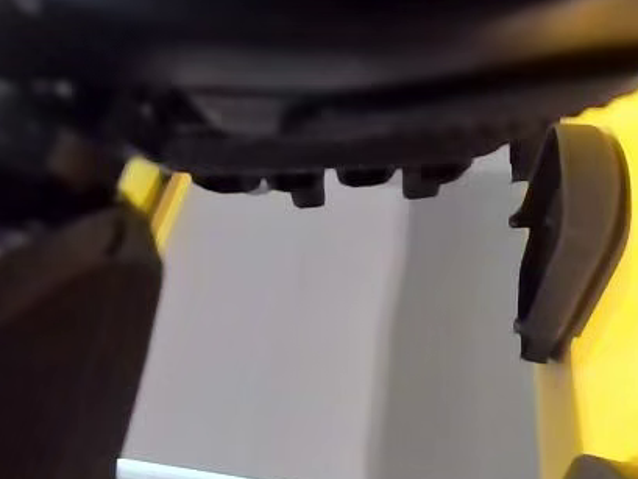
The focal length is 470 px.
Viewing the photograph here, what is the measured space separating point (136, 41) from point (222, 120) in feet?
0.05

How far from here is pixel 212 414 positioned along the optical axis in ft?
2.12

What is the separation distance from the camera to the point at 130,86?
0.06 meters

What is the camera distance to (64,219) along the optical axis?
0.06m

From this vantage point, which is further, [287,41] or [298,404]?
[298,404]

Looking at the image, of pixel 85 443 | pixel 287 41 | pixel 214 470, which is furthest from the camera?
pixel 214 470

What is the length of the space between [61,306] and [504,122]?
0.06 metres

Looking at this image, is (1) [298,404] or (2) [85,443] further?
(1) [298,404]

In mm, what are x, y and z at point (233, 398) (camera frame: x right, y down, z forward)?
(-121, 229, 653)

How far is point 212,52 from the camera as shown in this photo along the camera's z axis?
0.172 ft

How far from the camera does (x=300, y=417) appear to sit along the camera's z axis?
0.63 m

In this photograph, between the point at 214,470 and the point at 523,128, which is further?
the point at 214,470

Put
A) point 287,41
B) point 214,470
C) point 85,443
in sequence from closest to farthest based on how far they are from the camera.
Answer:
point 287,41 < point 85,443 < point 214,470

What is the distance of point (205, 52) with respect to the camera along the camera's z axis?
52mm

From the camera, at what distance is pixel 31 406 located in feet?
0.20

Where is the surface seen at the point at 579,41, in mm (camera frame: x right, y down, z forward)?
(27, -21, 54)

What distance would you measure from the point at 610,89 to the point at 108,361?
77 millimetres

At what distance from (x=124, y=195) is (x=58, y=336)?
2.3 centimetres

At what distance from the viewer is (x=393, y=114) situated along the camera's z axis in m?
0.06

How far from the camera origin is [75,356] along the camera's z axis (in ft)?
0.21

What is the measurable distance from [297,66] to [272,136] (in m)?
0.01

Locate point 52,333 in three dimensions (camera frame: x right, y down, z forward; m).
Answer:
(-0.036, 0.013, 0.061)
